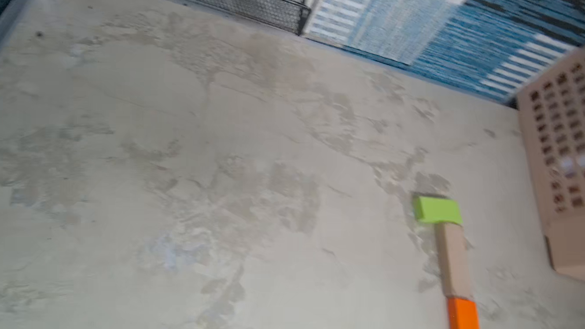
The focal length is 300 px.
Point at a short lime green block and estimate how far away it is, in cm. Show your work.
Location: (433, 210)
Edge pixels: (413, 208), (459, 211)
Span in the image = √((459 - 413)² + (211 - 208)²) = 46 px
Real span ≈ 6.5 cm
Distance from the camera = focal length × real span / span in the image = 300 × 6.5 / 46 = 42.4 cm
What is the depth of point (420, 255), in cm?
38.2
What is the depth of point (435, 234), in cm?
39.7
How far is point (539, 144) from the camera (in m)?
0.47
